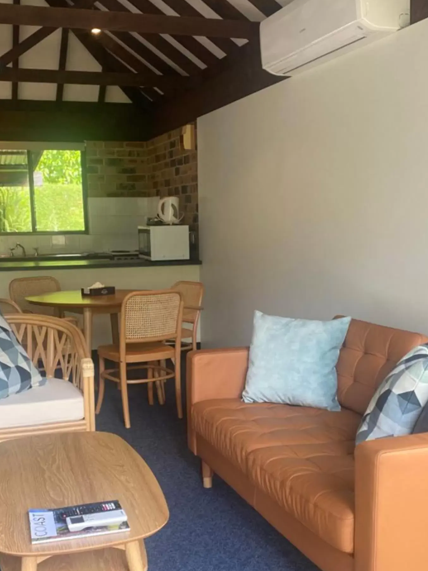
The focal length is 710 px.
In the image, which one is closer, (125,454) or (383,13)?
(125,454)

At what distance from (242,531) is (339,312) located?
1697 millimetres

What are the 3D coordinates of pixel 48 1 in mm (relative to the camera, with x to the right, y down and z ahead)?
(-1604, -2729, 7223)

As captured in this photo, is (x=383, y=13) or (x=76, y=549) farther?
(x=383, y=13)

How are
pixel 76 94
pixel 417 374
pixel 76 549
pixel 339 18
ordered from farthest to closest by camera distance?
1. pixel 76 94
2. pixel 339 18
3. pixel 417 374
4. pixel 76 549

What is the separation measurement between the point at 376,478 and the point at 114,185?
278 inches

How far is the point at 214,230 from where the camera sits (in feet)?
21.2

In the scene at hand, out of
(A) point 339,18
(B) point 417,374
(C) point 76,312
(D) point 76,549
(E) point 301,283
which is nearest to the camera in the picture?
(D) point 76,549

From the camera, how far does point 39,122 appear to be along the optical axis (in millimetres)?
8127

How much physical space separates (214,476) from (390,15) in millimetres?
2433

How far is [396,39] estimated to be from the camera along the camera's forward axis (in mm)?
3700

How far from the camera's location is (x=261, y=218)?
17.9ft

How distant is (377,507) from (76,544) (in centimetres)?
87

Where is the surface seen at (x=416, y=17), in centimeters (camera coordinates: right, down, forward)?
(96, -126, 356)

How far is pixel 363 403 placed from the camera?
316cm

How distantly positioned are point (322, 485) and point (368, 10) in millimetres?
2336

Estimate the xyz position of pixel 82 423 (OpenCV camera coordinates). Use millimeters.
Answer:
(-632, 664, 3386)

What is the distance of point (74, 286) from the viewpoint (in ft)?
21.4

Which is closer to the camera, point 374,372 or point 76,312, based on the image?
point 374,372

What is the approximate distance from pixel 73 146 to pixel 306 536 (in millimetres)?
6897

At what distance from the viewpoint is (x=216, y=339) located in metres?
6.53

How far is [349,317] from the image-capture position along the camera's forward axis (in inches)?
134

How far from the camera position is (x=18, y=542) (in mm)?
1950
